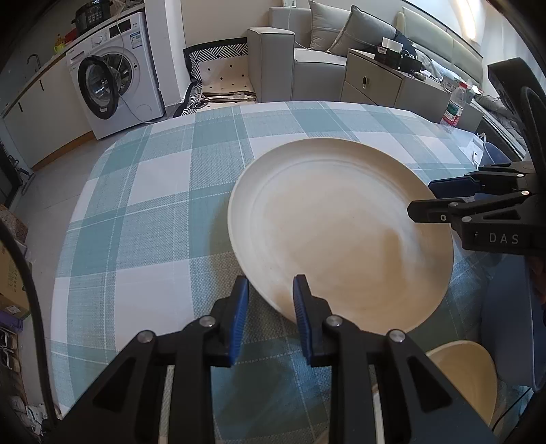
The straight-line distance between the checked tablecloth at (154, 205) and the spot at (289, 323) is seventeen centimetres.
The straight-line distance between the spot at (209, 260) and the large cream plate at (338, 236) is eleven centimetres.
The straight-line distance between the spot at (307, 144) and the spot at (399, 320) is eighteen centimetres.
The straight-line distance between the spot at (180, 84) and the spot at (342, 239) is one hundred fifty-four centimetres.
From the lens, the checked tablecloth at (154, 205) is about nineteen centimetres away.
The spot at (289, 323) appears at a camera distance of thirteen centimetres.
